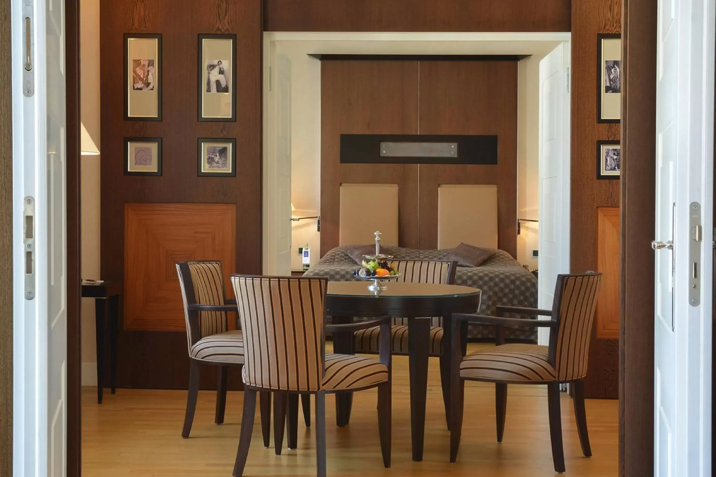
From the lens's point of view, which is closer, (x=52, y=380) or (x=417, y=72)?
(x=52, y=380)

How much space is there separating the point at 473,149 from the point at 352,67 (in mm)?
1537

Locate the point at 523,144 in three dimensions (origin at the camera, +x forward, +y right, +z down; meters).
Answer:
(8.14, 1.73, -0.98)

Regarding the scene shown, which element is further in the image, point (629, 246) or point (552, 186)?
point (552, 186)

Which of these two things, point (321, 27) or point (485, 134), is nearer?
point (321, 27)

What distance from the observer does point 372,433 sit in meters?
4.08

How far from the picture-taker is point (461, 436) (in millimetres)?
4059

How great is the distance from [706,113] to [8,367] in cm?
181

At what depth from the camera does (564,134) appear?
5.09 m

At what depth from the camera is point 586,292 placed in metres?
3.52

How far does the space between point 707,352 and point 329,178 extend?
661 centimetres

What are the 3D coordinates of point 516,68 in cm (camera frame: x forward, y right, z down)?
(816, 166, -178)

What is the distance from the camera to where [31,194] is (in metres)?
1.93

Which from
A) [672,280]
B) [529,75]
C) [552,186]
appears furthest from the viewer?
[529,75]

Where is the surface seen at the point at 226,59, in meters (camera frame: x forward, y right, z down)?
(5.06, -0.85, -1.15)

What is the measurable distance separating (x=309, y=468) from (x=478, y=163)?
5.25 metres

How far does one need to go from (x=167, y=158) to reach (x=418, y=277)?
1811mm

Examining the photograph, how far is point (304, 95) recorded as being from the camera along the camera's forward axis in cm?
830

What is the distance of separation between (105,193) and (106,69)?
0.81 metres

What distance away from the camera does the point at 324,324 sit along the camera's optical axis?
3105mm

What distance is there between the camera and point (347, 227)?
814cm

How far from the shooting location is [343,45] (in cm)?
683

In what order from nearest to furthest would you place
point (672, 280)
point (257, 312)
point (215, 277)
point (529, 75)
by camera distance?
point (672, 280) → point (257, 312) → point (215, 277) → point (529, 75)
